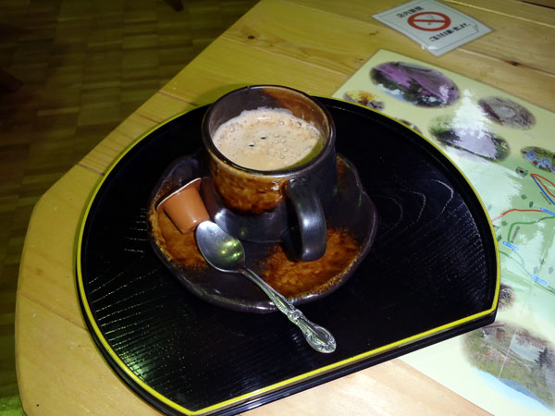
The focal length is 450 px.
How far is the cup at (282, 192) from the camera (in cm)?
29.2
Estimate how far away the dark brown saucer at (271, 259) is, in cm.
31.7
